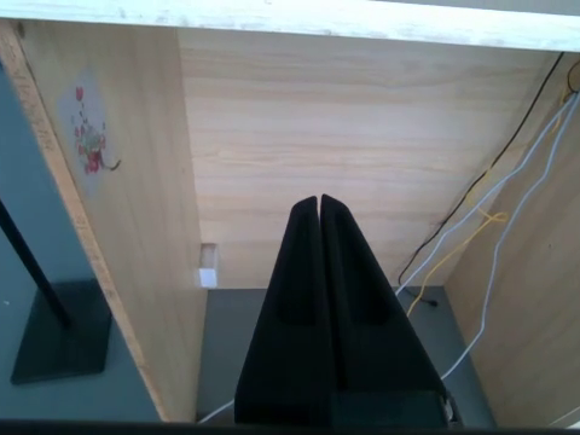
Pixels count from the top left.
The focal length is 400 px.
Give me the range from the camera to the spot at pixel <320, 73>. 72.6 cm
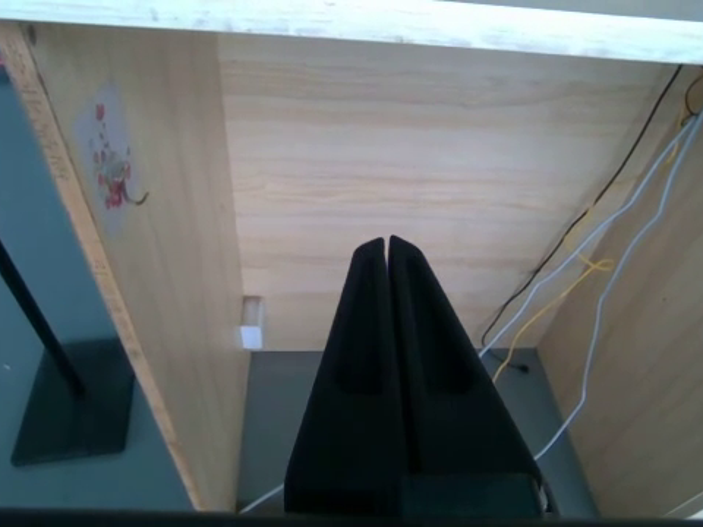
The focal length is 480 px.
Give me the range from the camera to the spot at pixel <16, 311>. 106.4 cm
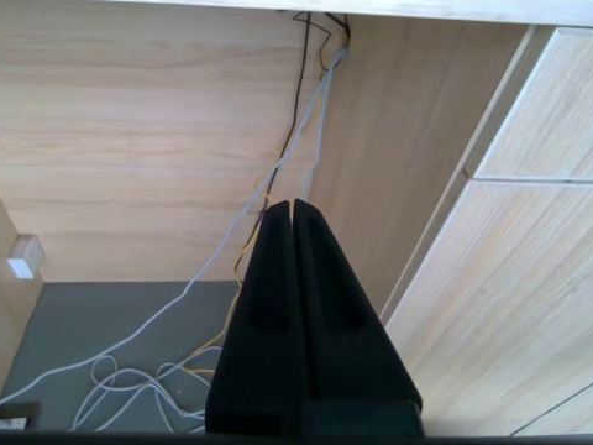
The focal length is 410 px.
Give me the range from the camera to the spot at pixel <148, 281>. 115.3 cm
